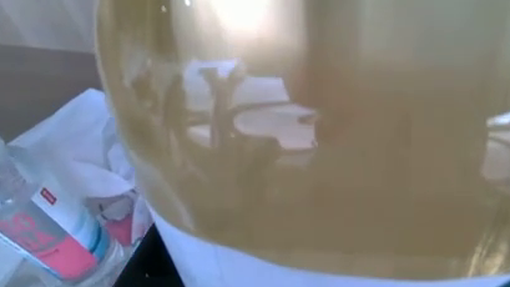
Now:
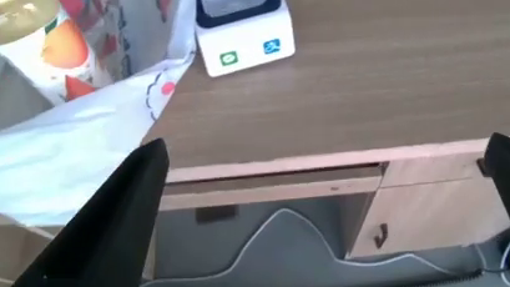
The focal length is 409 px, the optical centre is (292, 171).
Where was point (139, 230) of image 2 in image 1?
on the gripper
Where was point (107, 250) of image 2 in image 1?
on the gripper
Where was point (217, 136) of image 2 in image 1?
out of view
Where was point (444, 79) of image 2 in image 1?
out of view
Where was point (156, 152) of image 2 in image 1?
on the gripper
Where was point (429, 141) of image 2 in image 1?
out of view
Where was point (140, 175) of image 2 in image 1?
on the gripper
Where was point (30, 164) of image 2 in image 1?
out of view
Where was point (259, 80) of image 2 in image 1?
out of view
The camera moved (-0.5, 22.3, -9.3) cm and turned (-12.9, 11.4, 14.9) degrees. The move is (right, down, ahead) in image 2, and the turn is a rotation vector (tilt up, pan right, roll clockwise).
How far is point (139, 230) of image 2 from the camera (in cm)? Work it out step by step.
In image 1: it moves with the camera, so can't triangulate
Depth by eye ≈ 10.3 cm
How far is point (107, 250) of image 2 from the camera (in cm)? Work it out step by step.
In image 1: it moves with the camera, so can't triangulate
Depth by eye ≈ 8.5 cm
